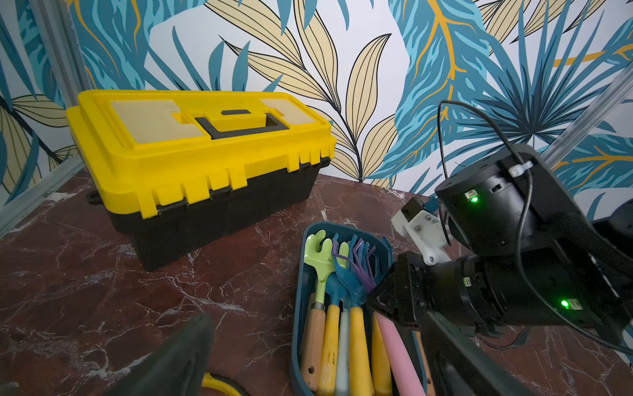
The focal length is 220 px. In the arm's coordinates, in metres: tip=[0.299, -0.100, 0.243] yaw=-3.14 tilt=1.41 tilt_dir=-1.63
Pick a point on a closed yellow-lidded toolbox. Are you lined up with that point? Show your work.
Closed yellow-lidded toolbox: pixel (191, 151)
Going straight down, the gripper lands: below the image
Gap right in the image ≈ -0.126 m
Gap up in the image ≈ 0.177 m
Image right, in the arm's axes = (cos(yaw), sin(yaw)) = (cos(-3.14), sin(-3.14)) = (-1.000, -0.002)
Image up, in the arm's axes = (-sin(yaw), cos(yaw)) = (0.002, -1.000)
Move = gap right × image right + gap up × image up = -0.126 × (-1.000, -0.002) + 0.177 × (0.002, -1.000) = (0.126, -0.177) m
Target = tip + move = (0.299, -0.100) + (0.126, -0.177) = (0.425, -0.277) m
Distance to move = √(0.126² + (-0.177)²) = 0.217 m
Lined up (within 0.02 m)? 0.217 ≥ 0.02, so no
